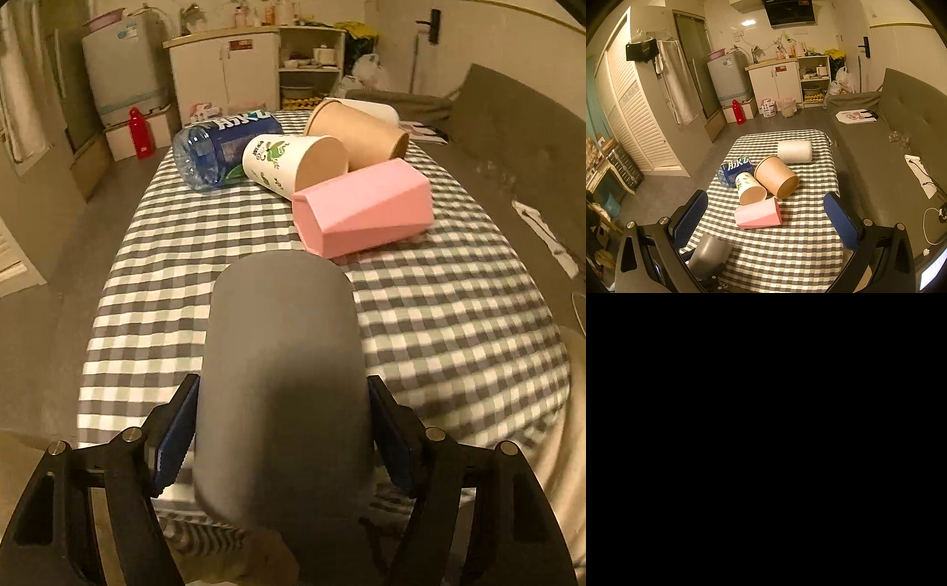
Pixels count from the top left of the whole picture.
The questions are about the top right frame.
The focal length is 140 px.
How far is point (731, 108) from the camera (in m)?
2.03
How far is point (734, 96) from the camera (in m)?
1.93
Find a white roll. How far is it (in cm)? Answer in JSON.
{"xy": [794, 151], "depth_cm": 40.4}
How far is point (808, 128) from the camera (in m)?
1.56
